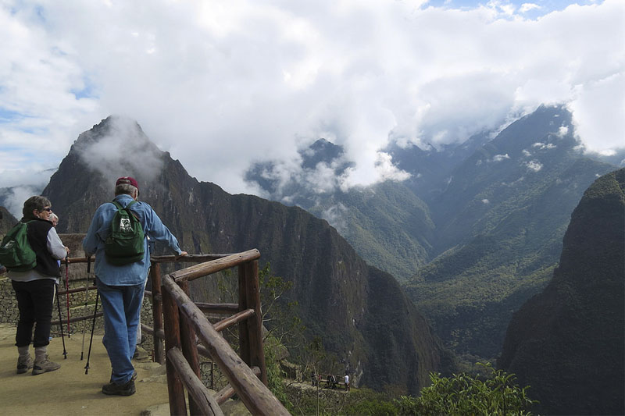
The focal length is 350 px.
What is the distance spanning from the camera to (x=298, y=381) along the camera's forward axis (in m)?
18.6

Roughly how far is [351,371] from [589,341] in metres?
43.0

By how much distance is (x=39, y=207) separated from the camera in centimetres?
381

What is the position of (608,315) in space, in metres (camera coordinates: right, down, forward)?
(49.44, 17.98, 58.88)

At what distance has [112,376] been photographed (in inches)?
132

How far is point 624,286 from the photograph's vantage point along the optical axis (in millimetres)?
58906

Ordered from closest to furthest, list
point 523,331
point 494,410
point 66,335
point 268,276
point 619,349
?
1. point 494,410
2. point 66,335
3. point 268,276
4. point 619,349
5. point 523,331

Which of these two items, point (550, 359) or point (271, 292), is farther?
point (550, 359)

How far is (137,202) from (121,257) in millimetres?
567

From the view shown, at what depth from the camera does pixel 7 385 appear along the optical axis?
12.1 ft

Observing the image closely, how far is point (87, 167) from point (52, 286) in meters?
86.0

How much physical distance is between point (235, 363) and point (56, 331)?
10437mm

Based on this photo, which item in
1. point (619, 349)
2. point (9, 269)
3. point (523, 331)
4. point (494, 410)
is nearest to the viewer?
point (9, 269)

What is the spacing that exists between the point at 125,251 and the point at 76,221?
244 ft

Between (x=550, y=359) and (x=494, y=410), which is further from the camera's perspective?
(x=550, y=359)

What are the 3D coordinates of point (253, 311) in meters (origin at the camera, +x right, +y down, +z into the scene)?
(-0.50, 0.88, 3.00)

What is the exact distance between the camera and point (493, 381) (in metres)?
5.14

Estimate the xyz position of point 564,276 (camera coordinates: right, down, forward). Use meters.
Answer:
(49.46, 13.50, 69.31)

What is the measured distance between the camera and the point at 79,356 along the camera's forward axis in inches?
186

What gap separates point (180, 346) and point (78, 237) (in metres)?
8.81

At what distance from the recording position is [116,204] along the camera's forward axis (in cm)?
331

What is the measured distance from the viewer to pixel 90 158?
257ft

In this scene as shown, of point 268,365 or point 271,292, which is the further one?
point 271,292
